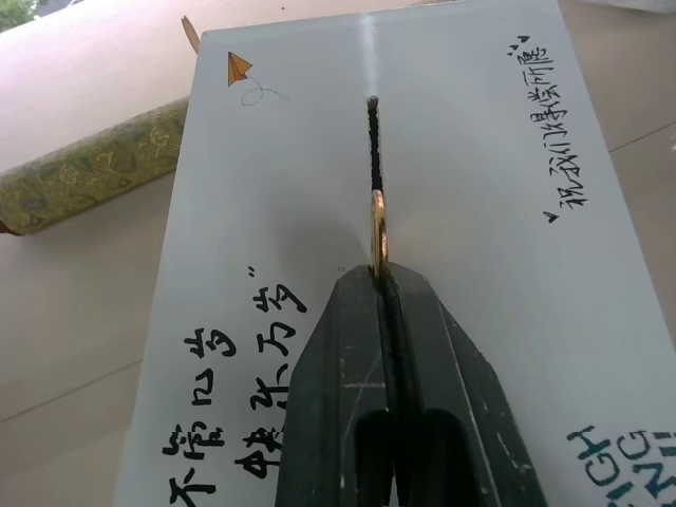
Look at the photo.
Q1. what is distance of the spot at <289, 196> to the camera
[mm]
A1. 115 mm.

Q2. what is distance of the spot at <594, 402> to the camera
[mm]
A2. 87 mm.

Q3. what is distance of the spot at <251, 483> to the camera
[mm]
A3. 88 mm.

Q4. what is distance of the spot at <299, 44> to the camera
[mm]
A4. 139 mm.

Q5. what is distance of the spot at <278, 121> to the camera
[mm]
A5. 127 mm.

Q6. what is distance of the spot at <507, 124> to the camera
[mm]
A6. 118 mm.

